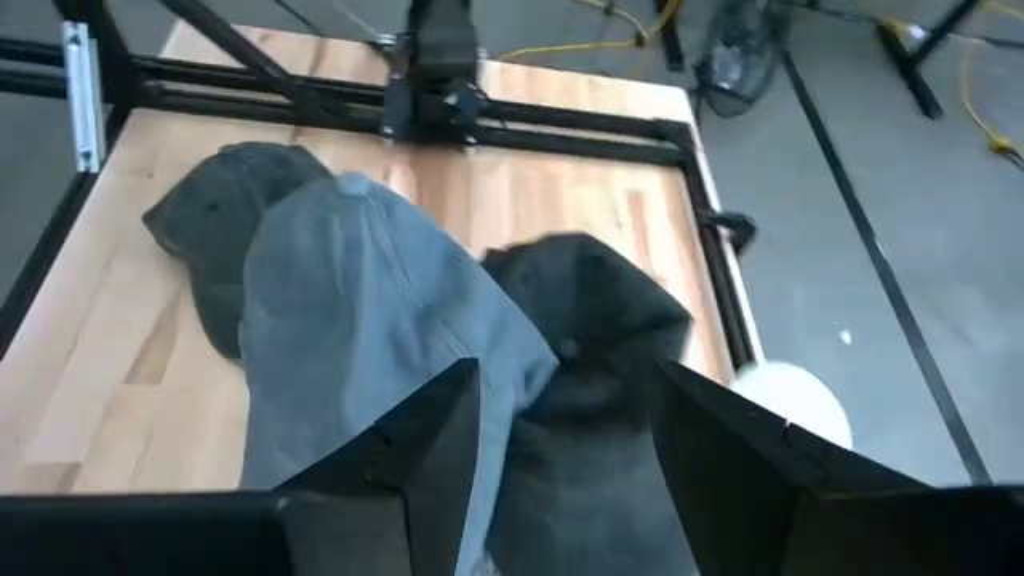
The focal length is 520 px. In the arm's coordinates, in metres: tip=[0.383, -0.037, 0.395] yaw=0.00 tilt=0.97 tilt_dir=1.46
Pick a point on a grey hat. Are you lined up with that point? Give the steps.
Grey hat: at (368, 304)
Where the gripper would land if lowered straight down: (480, 539)
Error right in the image ≈ -0.070 m
Error up in the image ≈ 0.102 m
Image right, in the arm's axes = (cos(yaw), sin(yaw)) = (cos(0.00), sin(0.00)) = (1.000, 0.000)
Image up, in the arm's axes = (-sin(yaw), cos(yaw)) = (0.000, 1.000)
Move = error right · image right + error up · image up = -0.070 · (1.000, 0.000) + 0.102 · (0.000, 1.000) = (-0.070, 0.102) m
Target = tip + move = (0.383, -0.037) + (-0.070, 0.102) = (0.313, 0.065) m
Length of the move = √((-0.070)² + 0.102²) = 0.124 m
Lined up (within 0.02 m)? 0.124 ≥ 0.02, so no
